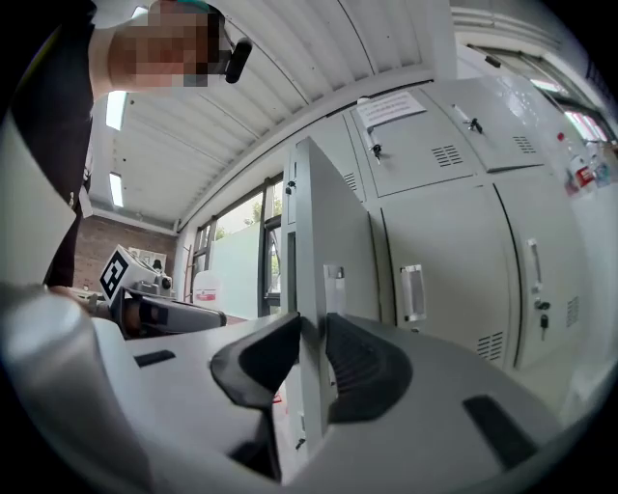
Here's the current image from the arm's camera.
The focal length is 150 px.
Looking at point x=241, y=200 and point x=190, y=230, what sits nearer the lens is point x=241, y=200.
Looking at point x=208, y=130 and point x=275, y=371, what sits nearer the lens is point x=275, y=371.
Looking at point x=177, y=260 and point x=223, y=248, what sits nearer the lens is point x=223, y=248.
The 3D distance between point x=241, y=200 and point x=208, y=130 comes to 1.17 m.
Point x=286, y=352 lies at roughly 0.08 m from the camera.
